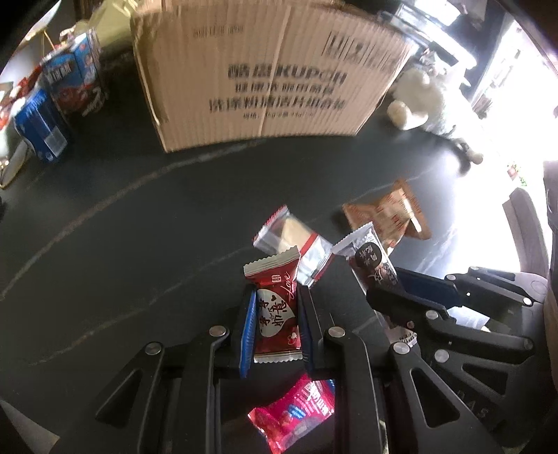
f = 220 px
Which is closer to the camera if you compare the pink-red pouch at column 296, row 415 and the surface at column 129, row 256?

the pink-red pouch at column 296, row 415

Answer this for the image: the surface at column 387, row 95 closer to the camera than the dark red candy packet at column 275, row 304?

no

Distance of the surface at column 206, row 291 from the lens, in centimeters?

15.9 centimeters

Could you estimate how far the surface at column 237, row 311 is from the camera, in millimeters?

100 millimeters

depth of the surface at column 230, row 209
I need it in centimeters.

18.4 centimeters

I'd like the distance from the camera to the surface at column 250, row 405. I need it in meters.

0.134 meters

